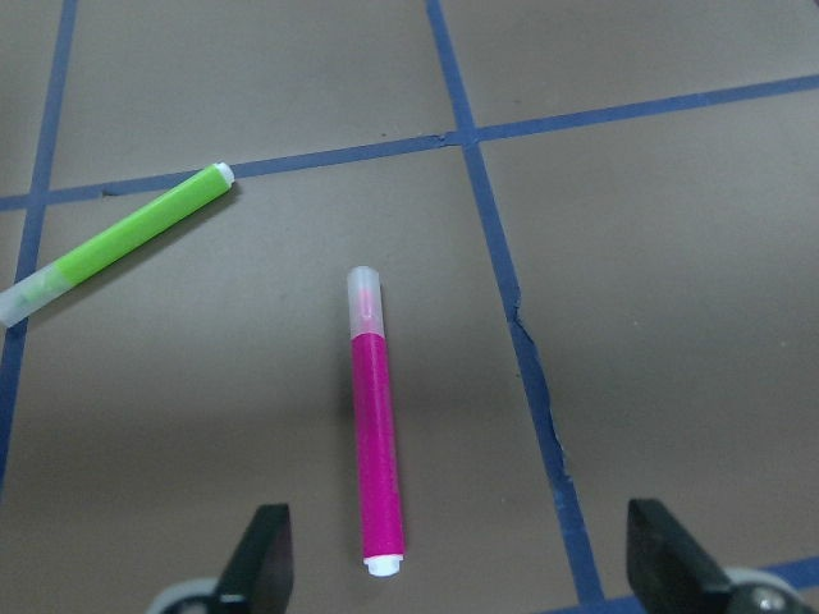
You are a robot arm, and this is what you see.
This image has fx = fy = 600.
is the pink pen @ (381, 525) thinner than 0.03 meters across yes
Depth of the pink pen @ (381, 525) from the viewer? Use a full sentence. The z-distance from the camera to the pink pen @ (381, 525) is 22.8 centimeters.
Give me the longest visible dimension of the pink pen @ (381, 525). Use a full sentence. The span of the pink pen @ (381, 525) along its longest direction is 13.4 centimeters.
